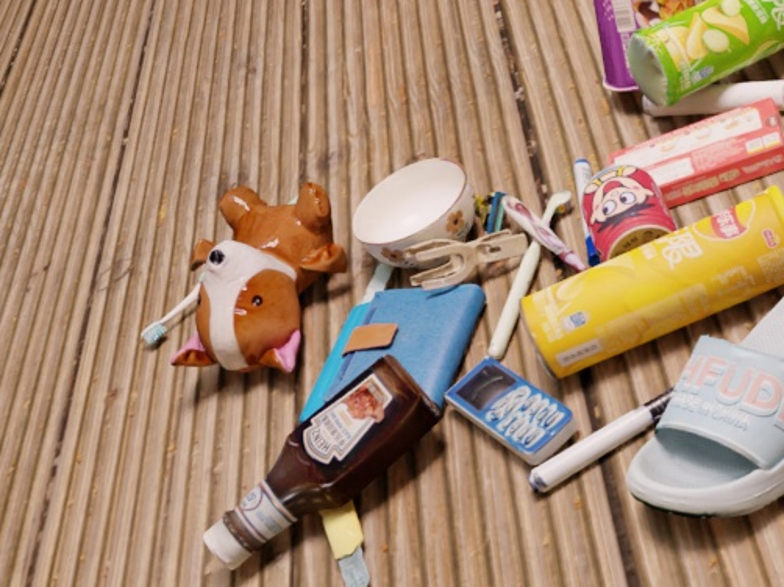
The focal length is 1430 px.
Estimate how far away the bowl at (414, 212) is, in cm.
127.9
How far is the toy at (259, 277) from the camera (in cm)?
128.1
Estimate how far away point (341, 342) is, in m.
1.220
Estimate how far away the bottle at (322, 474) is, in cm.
107.7
